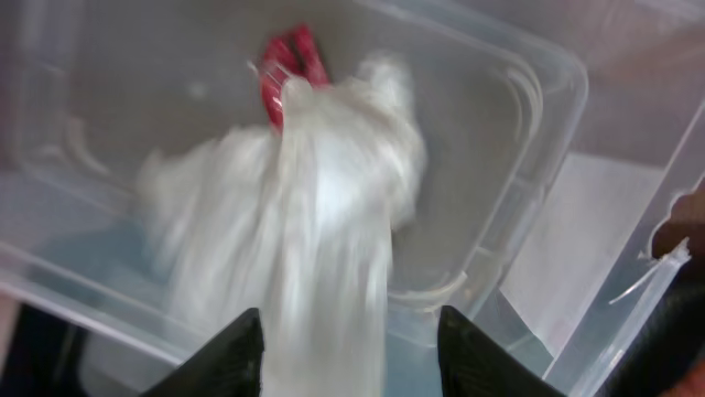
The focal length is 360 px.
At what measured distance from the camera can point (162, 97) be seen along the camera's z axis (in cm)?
23.4

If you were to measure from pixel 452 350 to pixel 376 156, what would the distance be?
0.14 metres

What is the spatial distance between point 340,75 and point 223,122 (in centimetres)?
8.2

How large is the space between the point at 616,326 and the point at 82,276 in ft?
1.21

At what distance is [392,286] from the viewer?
0.24m

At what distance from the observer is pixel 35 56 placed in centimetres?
23.8

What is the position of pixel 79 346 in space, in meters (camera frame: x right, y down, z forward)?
(-0.210, 0.113, 0.271)

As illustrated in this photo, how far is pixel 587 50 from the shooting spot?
0.665 feet

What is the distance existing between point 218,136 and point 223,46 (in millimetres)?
56

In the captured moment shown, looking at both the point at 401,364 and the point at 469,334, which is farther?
the point at 401,364

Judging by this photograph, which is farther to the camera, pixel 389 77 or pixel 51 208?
pixel 51 208

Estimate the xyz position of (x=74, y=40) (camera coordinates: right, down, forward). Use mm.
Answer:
(-185, -105, 234)

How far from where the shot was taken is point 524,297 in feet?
0.75

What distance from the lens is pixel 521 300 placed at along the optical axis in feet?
0.75

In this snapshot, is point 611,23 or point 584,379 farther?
point 584,379

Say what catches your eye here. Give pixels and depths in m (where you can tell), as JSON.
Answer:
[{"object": "red wrapper", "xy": [289, 55], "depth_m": 0.216}, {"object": "crumpled white napkin", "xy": [320, 199], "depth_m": 0.188}, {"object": "clear tub", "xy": [529, 99]}]

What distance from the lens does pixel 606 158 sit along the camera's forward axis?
21.1 cm

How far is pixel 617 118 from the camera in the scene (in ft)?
0.68
